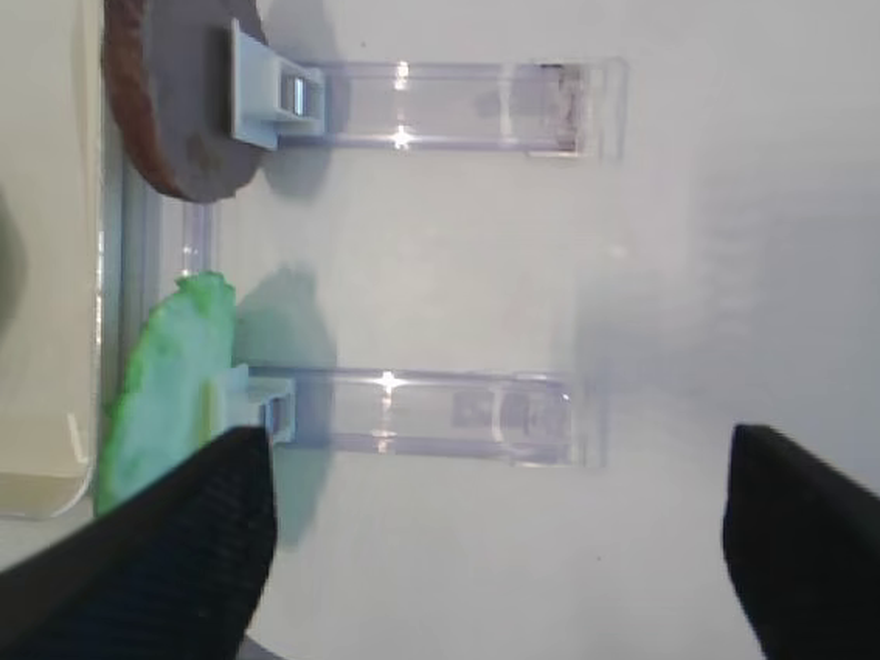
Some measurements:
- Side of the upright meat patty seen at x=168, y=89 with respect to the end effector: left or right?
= left
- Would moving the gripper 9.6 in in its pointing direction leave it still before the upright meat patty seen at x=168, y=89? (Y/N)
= N.
